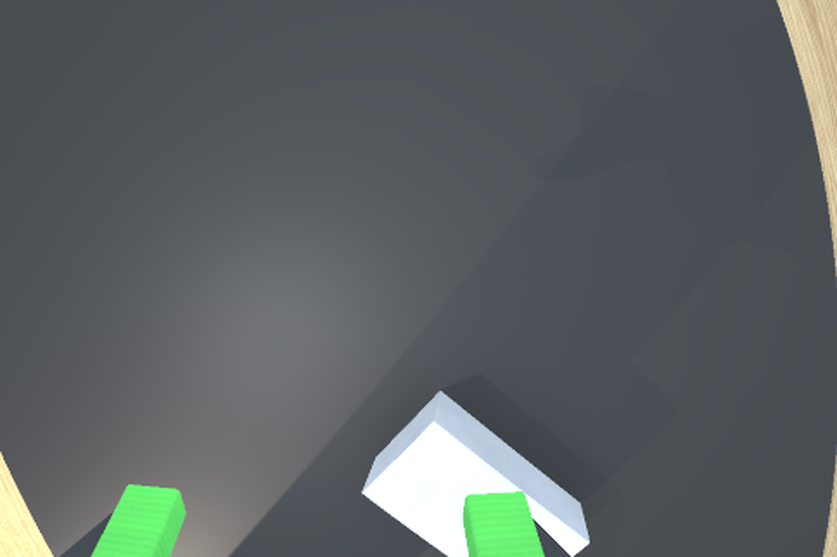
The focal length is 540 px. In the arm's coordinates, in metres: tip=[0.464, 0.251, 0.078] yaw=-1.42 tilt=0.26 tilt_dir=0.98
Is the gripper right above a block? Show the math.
Block: at (457, 467)
Going straight down, the gripper lands at: (416, 312)
Gap right in the picture ≈ 0.021 m
Gap up in the picture ≈ -0.055 m
Picture right, in the arm's axes = (cos(yaw), sin(yaw)) = (cos(-1.42), sin(-1.42)) = (0.150, -0.989)
Picture up, in the arm's axes = (-sin(yaw), cos(yaw)) = (0.989, 0.150)
Move = gap right × picture right + gap up × picture up = 0.021 × (0.150, -0.989) + (-0.055) × (0.989, 0.150) = (-0.051, -0.029) m
Goal = tip + move = (0.464, 0.251) + (-0.051, -0.029) = (0.413, 0.222) m
Distance to move = √((-0.051)² + (-0.029)²) = 0.059 m
Lined up (within 0.02 m)? 0.059 ≥ 0.02, so no
